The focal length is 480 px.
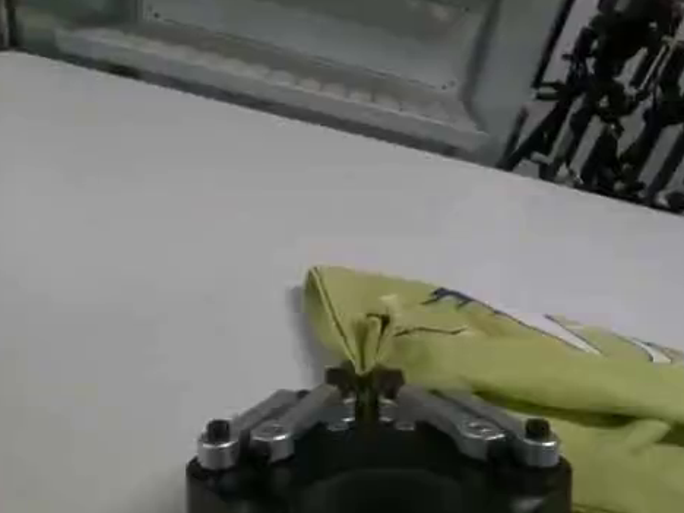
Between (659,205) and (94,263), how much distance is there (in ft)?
4.608

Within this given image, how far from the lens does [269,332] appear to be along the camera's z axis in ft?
0.821

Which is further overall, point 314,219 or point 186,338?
point 314,219

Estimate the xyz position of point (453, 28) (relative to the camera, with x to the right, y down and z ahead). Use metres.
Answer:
(0.287, -0.587, 1.248)

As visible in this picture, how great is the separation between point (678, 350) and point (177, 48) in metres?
1.068

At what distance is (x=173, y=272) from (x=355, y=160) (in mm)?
277

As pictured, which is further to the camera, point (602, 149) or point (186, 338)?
point (602, 149)

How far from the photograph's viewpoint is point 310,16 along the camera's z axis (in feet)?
4.109

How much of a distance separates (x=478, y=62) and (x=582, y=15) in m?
0.296

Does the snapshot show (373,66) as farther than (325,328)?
Yes

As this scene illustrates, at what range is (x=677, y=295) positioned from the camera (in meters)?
0.405

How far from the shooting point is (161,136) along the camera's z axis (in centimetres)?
43.8

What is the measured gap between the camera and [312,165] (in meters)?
0.464

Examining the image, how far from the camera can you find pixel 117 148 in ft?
1.300

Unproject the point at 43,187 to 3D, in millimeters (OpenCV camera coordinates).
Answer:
(-201, -46, 318)

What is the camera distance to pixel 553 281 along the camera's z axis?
1.231 feet

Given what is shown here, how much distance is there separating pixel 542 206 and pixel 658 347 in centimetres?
22.7

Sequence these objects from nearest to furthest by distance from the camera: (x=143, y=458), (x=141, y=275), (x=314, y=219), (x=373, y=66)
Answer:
1. (x=143, y=458)
2. (x=141, y=275)
3. (x=314, y=219)
4. (x=373, y=66)

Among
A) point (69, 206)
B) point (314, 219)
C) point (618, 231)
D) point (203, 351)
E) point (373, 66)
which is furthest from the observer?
point (373, 66)

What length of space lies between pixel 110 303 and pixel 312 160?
0.912ft

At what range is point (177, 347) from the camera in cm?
22.6

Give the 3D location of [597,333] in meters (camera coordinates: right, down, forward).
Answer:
(0.161, 0.049, 0.307)

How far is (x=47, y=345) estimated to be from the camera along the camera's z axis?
0.678ft
